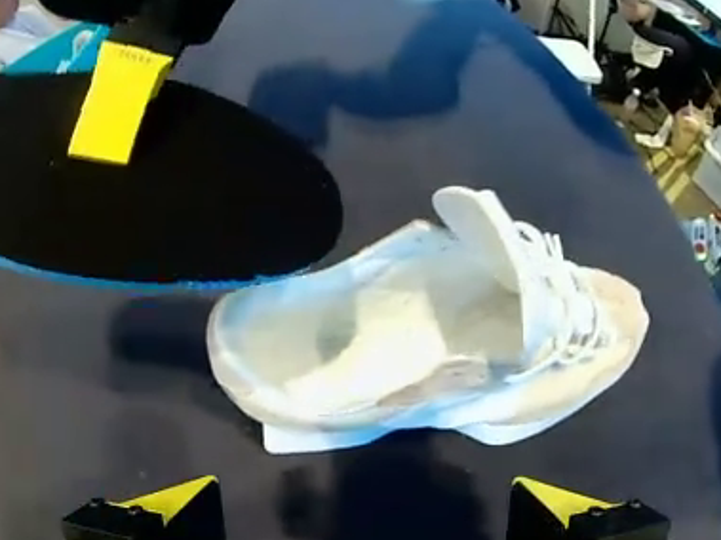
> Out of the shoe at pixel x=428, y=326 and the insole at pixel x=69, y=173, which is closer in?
insole
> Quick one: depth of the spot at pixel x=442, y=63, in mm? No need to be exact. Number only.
483
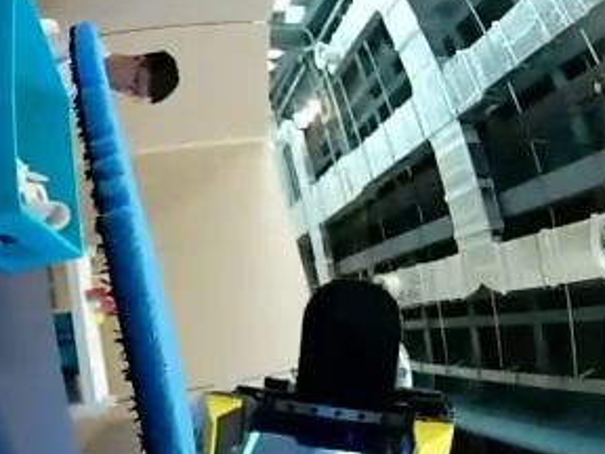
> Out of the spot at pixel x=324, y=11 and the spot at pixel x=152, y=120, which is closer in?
spot at pixel x=152, y=120
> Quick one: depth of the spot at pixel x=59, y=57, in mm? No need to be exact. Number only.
1423
